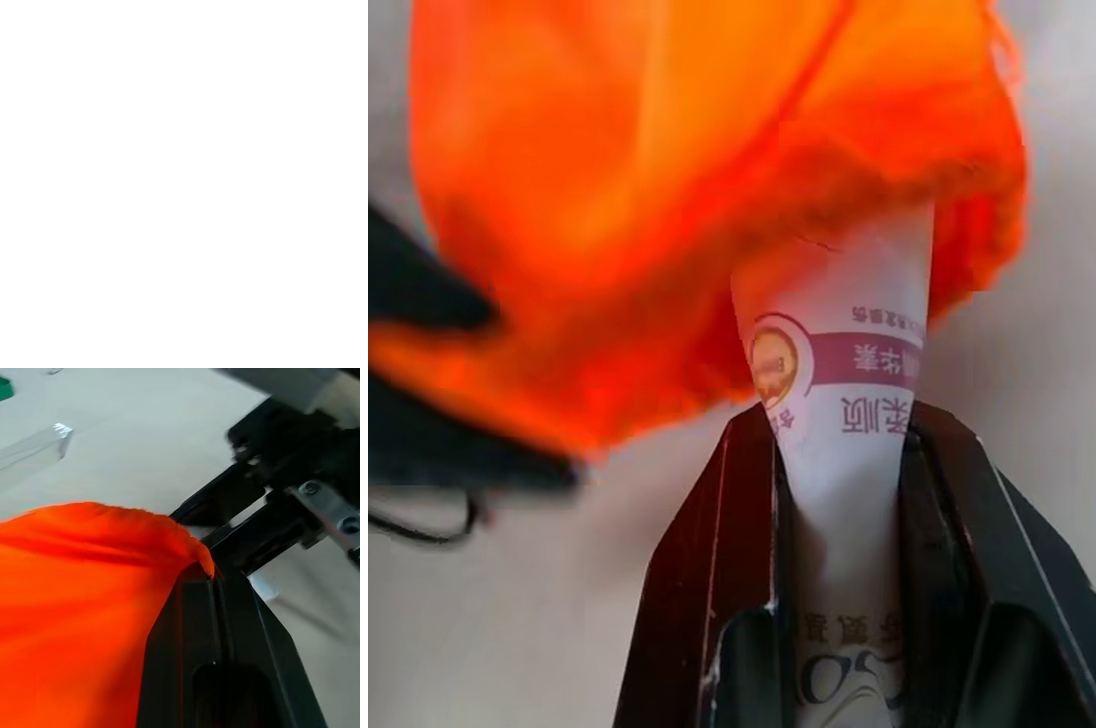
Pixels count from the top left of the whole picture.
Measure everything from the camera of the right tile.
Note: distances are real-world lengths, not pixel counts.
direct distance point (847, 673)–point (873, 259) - 0.05 metres
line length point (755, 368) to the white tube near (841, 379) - 0.01 metres
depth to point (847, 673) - 0.06 metres
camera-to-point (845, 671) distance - 0.06 metres
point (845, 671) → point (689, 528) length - 0.02 metres
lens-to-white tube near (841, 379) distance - 0.06 metres
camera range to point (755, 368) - 0.07 metres
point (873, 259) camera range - 0.07 metres
